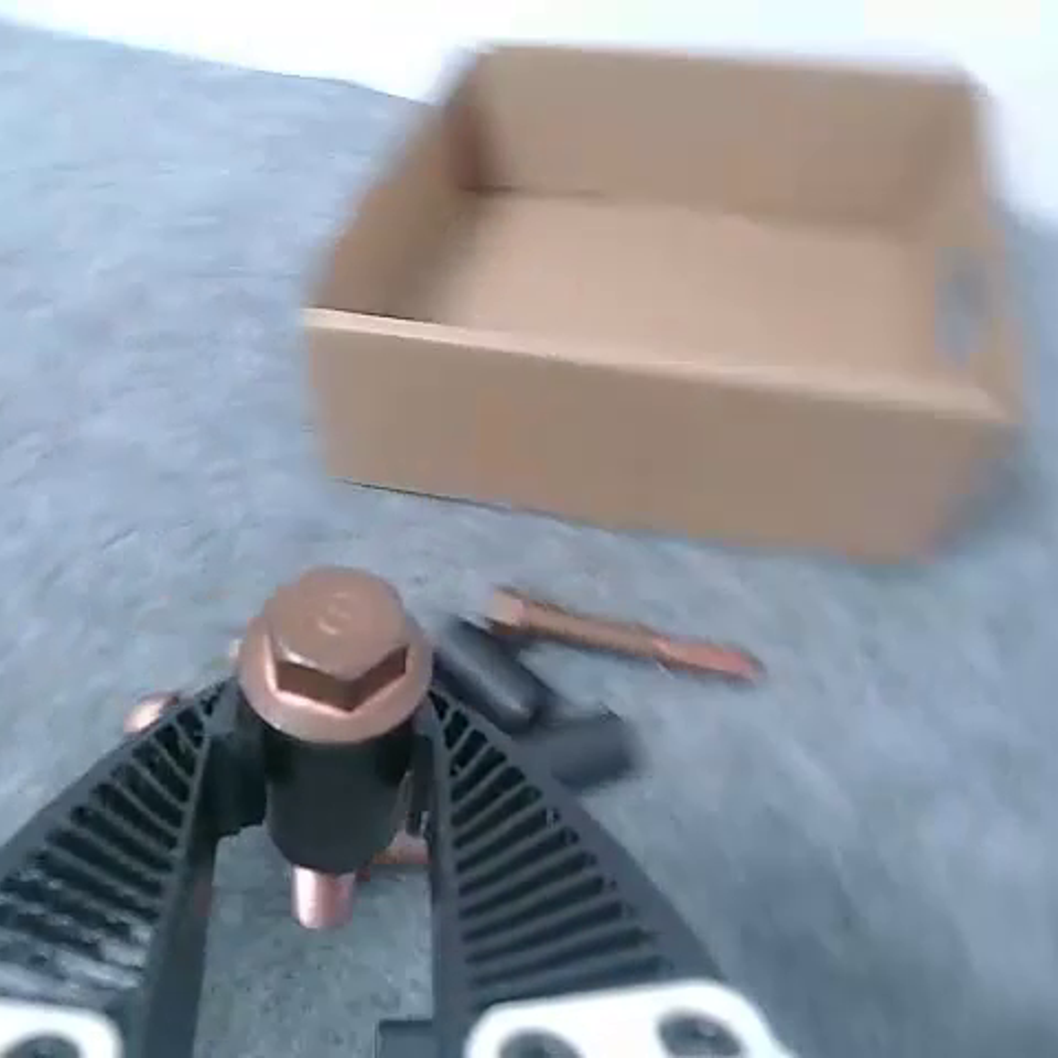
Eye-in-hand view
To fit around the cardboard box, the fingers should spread one hundred ninety-seven millimetres.
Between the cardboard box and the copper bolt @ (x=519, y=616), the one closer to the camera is the copper bolt.
